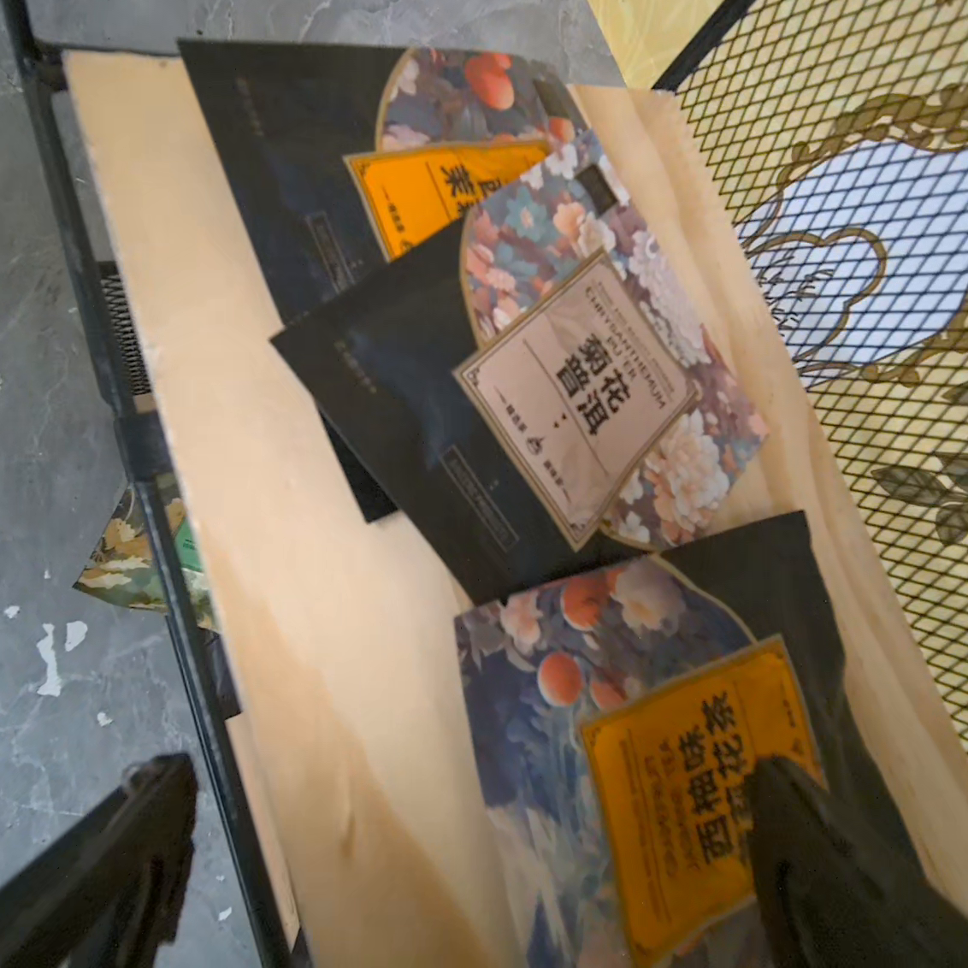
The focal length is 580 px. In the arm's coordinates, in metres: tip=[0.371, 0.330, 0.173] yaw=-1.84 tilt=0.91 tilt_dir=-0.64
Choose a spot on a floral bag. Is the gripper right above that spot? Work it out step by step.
Floral bag: at (581, 395)
Going straight down, the gripper lands at: (464, 787)
Error right in the image ≈ 0.017 m
Error up in the image ≈ 0.065 m
Image right, in the arm's axes = (cos(yaw), sin(yaw)) = (cos(-1.84), sin(-1.84)) = (-0.266, -0.964)
Image up, in the arm's axes = (-sin(yaw), cos(yaw)) = (0.964, -0.266)
Move = error right · image right + error up · image up = 0.017 · (-0.266, -0.964) + 0.065 · (0.964, -0.266) = (0.058, -0.034) m
Goal = tip + move = (0.371, 0.330) + (0.058, -0.034) = (0.429, 0.296) m
Length of the move = √(0.058² + (-0.034)²) = 0.067 m
Lined up (within 0.02 m)? 0.067 ≥ 0.02, so no
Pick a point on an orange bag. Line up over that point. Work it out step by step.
Orange bag: at (422, 180)
Going straight down, the gripper lands at: (464, 787)
Error right in the image ≈ -0.018 m
Error up in the image ≈ 0.099 m
Image right, in the arm's axes = (cos(yaw), sin(yaw)) = (cos(-1.84), sin(-1.84)) = (-0.266, -0.964)
Image up, in the arm's axes = (-sin(yaw), cos(yaw)) = (0.964, -0.266)
Move = error right · image right + error up · image up = -0.018 · (-0.266, -0.964) + 0.099 · (0.964, -0.266) = (0.100, -0.009) m
Goal = tip + move = (0.371, 0.330) + (0.100, -0.009) = (0.471, 0.321) m
Length of the move = √(0.100² + (-0.009)²) = 0.100 m
Already lined up (within 0.02 m)? 0.100 ≥ 0.02, so no
